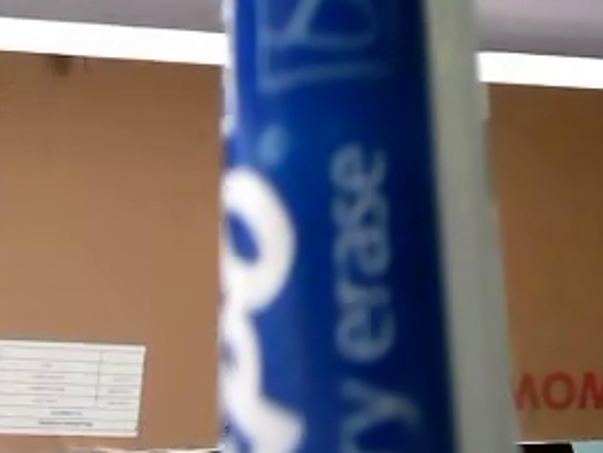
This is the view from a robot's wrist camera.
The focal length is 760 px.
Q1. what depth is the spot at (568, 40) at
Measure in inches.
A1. 8.5 inches.

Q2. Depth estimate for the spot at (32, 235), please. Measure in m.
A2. 0.426 meters.

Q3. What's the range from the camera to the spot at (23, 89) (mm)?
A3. 421 millimeters.

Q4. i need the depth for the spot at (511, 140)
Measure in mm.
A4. 435 millimeters.

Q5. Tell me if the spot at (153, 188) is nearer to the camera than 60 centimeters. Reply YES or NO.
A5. YES.

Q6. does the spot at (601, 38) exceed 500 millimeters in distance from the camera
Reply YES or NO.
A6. NO.

